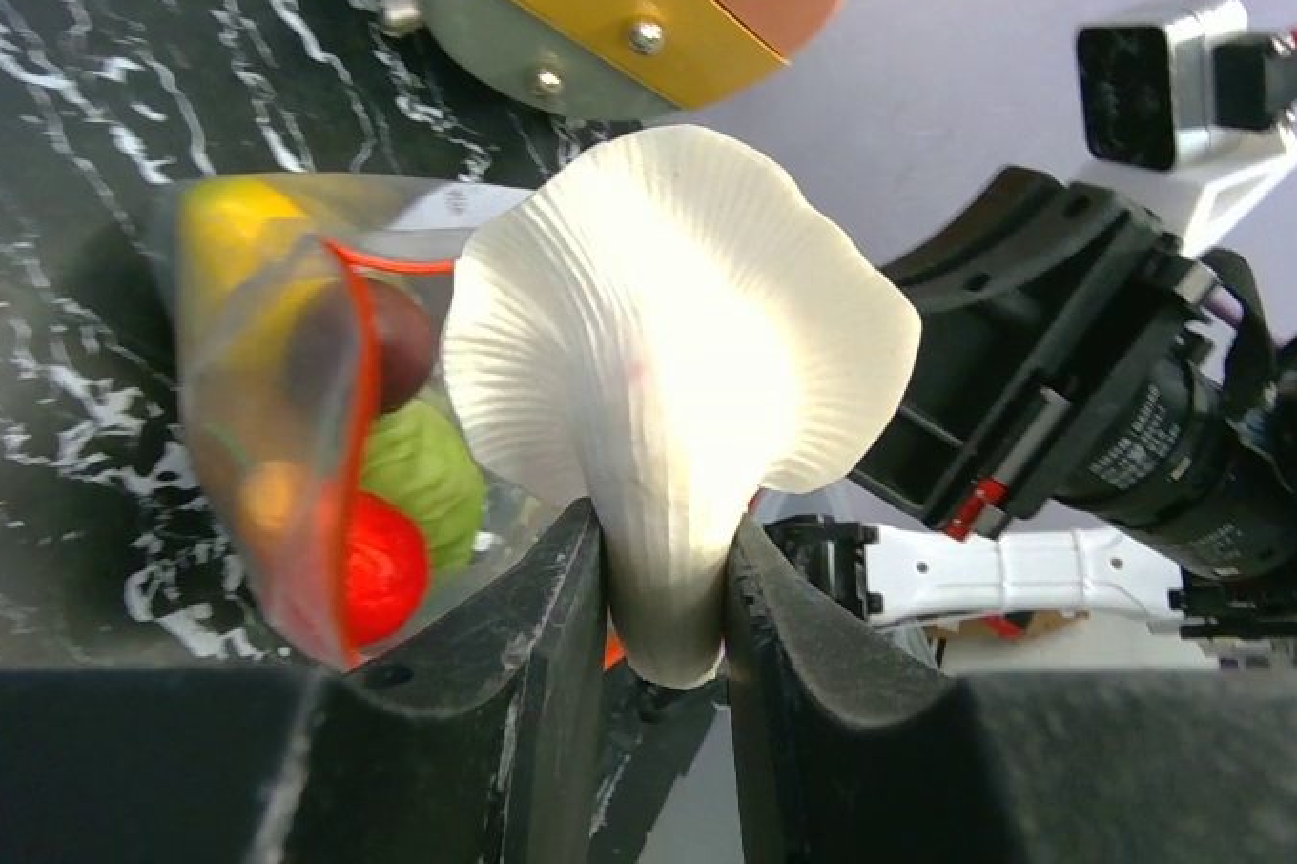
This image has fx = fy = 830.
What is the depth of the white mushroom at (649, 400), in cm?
13.6
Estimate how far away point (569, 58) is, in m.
0.502
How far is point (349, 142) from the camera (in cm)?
45.8
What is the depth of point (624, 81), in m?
0.532
